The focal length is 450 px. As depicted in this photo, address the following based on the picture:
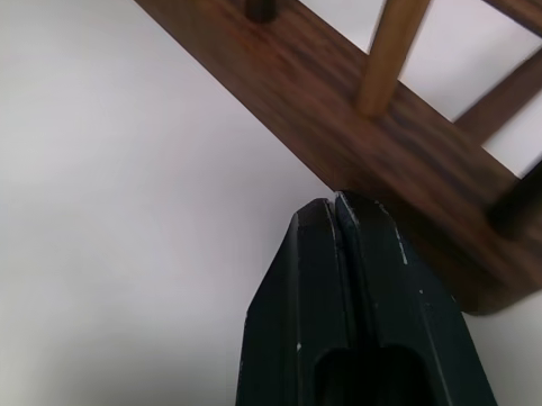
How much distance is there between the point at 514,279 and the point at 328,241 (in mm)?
39

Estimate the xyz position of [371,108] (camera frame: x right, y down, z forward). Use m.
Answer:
(0.022, -0.021, 0.096)

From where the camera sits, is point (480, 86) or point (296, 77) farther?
point (480, 86)

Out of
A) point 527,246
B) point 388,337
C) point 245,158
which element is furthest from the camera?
point 245,158

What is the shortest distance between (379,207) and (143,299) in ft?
0.186

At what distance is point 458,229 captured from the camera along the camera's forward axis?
0.281ft

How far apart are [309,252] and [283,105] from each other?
47 millimetres

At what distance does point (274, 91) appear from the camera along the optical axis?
0.106 m

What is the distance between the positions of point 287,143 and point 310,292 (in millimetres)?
65

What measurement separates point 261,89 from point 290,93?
0.041 ft

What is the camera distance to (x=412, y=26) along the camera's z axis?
78 mm

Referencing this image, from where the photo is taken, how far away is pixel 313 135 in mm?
105

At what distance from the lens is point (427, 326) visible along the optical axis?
0.193 feet

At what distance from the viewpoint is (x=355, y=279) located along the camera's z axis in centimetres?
6.7

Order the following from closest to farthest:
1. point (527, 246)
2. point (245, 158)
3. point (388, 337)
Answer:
point (388, 337) < point (527, 246) < point (245, 158)

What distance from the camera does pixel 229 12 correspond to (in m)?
0.114

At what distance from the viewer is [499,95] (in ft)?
0.405

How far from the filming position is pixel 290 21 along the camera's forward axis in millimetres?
109

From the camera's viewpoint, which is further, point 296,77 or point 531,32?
point 531,32

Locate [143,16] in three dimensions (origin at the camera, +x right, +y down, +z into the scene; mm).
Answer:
(-41, -61, 143)

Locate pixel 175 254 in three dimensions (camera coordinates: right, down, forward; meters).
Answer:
(-0.022, 0.012, 0.107)

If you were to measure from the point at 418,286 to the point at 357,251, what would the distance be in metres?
0.011

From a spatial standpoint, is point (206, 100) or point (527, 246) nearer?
point (527, 246)
